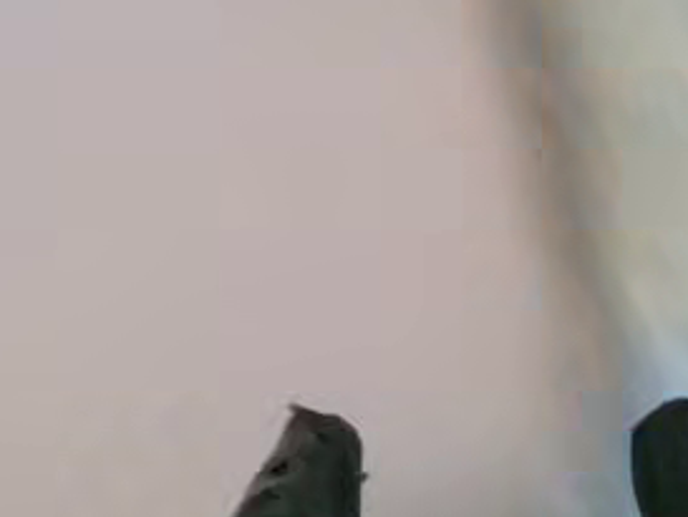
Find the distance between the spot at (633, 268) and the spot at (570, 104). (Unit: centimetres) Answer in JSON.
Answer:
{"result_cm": 4}
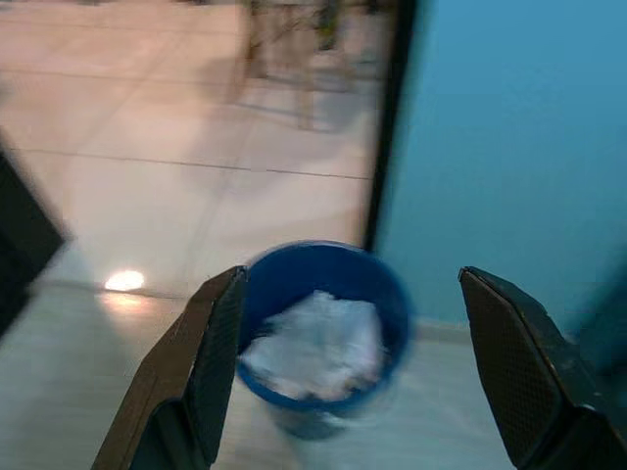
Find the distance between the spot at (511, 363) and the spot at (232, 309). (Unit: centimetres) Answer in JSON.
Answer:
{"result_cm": 6}
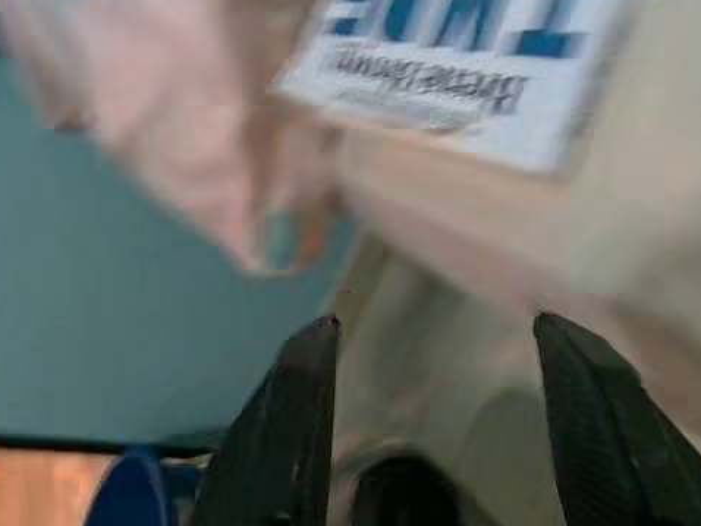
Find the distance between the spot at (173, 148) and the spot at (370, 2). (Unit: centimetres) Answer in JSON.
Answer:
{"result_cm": 12}
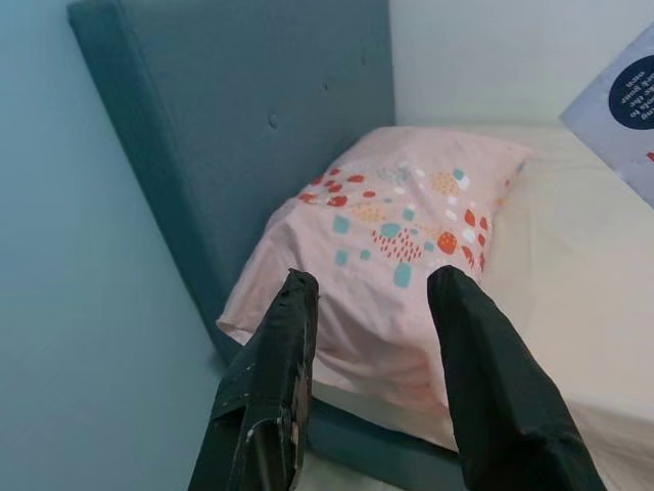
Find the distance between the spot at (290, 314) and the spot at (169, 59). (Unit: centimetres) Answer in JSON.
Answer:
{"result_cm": 49}
